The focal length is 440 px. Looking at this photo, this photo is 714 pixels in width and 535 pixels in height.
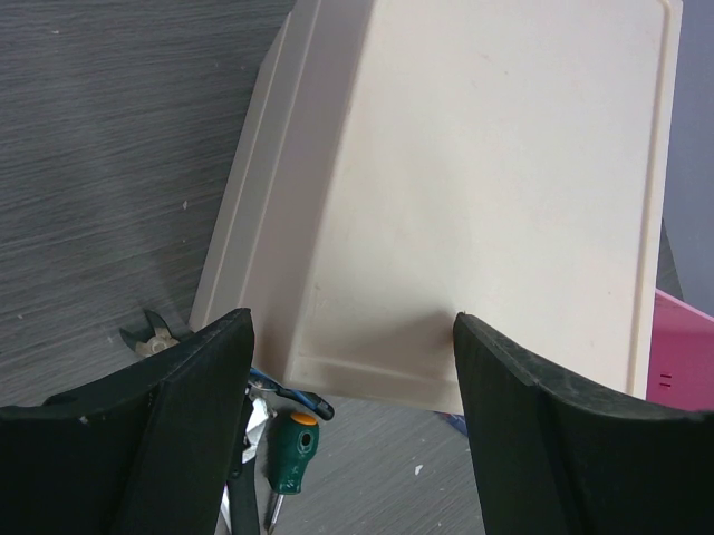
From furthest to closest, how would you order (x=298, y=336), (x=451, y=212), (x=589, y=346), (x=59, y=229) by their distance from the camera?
(x=59, y=229)
(x=589, y=346)
(x=451, y=212)
(x=298, y=336)

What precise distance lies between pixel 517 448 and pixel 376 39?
127 millimetres

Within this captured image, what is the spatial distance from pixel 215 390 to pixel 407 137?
0.097m

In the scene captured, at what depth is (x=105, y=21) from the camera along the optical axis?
1.039 feet

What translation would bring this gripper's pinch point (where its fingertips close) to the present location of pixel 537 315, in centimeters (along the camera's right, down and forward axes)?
(7.1, 0.1, 1.8)

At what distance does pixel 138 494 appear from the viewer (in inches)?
2.81

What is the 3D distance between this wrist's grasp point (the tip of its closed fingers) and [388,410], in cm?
28.7

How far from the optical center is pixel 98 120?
312 mm

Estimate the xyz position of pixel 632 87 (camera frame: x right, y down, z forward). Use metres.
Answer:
(0.132, -0.087, 0.207)

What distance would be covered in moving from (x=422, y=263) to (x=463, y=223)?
23mm

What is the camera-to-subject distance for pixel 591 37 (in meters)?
0.196

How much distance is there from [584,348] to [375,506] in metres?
0.297

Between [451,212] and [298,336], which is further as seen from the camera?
[451,212]

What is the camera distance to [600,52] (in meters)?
0.198

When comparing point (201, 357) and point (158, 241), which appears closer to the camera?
point (201, 357)

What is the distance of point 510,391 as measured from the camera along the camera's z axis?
0.092 metres

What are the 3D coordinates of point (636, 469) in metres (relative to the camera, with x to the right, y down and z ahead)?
(0.035, 0.025, 0.054)

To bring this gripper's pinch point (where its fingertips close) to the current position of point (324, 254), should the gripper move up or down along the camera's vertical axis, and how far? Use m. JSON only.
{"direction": "up", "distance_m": 0.021}

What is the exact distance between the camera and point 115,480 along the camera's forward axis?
65mm

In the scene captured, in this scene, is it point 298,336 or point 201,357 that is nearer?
point 201,357

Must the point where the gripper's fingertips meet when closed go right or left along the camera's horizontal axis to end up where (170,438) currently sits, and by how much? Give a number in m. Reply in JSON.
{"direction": "left", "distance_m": 0.033}

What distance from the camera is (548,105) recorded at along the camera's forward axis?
0.179 m

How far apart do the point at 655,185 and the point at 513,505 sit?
0.183 meters

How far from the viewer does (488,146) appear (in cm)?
16.2

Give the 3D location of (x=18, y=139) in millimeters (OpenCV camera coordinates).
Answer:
(-227, -87, 290)

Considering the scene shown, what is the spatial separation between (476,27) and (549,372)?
134mm

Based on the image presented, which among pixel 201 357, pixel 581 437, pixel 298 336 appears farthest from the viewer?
pixel 298 336
